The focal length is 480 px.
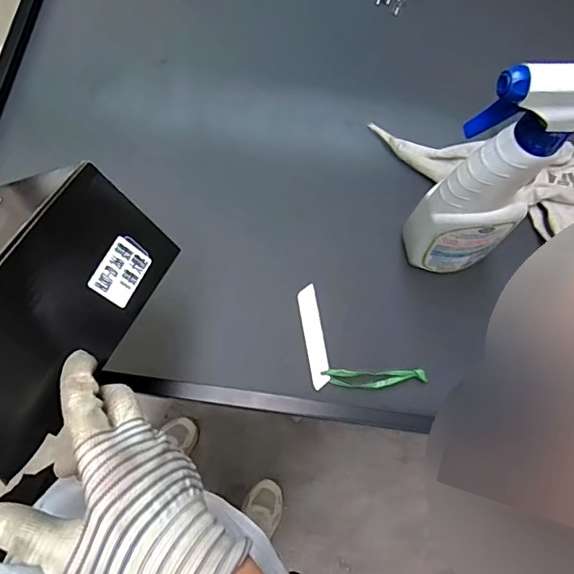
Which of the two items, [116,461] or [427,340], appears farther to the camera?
[427,340]

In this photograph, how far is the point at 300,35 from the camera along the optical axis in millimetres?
593

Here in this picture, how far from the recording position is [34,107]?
580 mm

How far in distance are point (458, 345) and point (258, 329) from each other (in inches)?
9.04

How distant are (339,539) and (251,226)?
3.220ft

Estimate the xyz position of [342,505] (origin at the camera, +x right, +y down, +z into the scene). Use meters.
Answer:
(0.145, 0.569, 1.261)

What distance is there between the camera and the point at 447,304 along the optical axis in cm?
52.3

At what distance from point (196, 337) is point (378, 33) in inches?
17.10

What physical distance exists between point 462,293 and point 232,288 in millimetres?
269

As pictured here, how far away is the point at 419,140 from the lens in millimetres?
555

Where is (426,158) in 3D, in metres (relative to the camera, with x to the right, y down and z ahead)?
(0.154, -0.142, 0.535)

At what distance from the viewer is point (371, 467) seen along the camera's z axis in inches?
50.20

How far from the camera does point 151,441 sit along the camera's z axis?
28.7cm

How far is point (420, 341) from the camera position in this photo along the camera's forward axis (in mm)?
532

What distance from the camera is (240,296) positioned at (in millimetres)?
601

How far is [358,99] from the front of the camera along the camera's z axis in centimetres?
57.3

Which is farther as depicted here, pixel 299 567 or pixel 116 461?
pixel 299 567

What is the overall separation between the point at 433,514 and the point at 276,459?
16.79 inches

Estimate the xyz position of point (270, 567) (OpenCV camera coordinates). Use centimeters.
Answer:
(-1.7, 27.3, 47.3)

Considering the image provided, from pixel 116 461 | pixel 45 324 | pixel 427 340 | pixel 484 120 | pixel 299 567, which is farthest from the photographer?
pixel 299 567

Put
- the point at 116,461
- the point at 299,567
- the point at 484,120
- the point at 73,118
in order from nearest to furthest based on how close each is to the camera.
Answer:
the point at 116,461 < the point at 484,120 < the point at 73,118 < the point at 299,567

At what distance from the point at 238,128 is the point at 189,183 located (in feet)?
0.297

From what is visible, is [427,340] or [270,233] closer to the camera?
[427,340]
